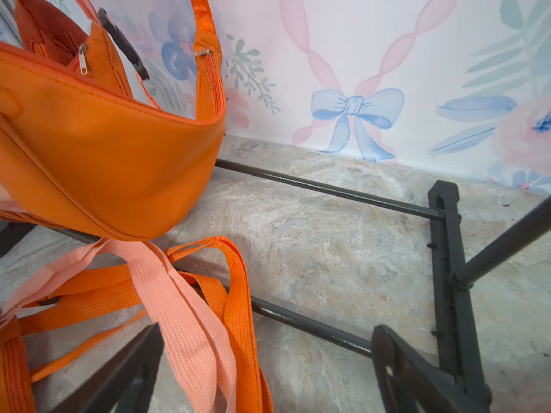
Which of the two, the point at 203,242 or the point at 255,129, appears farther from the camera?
the point at 255,129

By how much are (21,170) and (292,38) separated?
0.352m

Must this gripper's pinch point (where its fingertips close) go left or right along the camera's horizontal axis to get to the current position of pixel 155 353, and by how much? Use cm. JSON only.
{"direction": "left", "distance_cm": 4.5}

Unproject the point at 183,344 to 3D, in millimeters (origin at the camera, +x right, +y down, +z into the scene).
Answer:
(-86, 121, 215)

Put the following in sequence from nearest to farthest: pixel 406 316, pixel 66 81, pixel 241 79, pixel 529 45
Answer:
pixel 66 81 → pixel 406 316 → pixel 529 45 → pixel 241 79

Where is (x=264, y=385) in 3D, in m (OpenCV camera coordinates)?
(-0.009, 0.143, 0.197)

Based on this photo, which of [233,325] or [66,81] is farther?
[233,325]

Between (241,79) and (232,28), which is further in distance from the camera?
(241,79)

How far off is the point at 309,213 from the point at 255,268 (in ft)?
0.372

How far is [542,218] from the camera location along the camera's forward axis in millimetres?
173

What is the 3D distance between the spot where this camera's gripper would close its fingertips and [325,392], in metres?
0.169

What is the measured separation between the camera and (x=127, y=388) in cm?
7.2

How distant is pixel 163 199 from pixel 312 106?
29.2 centimetres

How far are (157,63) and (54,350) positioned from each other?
45.0cm

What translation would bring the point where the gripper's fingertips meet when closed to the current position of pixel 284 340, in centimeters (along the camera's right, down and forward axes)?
(1.1, 8.0, 14.6)

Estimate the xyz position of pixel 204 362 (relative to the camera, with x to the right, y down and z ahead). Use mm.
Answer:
(-63, 130, 204)

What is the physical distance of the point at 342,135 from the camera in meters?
0.426

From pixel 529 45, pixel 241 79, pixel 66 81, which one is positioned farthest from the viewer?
pixel 241 79

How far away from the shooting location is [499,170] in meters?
0.381

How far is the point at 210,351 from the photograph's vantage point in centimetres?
20.7

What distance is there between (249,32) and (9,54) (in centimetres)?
31.4

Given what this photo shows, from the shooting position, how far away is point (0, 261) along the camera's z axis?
0.302m

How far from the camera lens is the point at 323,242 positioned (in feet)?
1.032

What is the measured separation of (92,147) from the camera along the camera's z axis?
16.8cm

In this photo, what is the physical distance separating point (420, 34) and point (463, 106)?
11.7 centimetres

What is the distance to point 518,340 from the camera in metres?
0.240

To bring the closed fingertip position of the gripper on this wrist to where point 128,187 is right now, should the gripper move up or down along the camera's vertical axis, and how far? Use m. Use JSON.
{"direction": "up", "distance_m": 0.067}
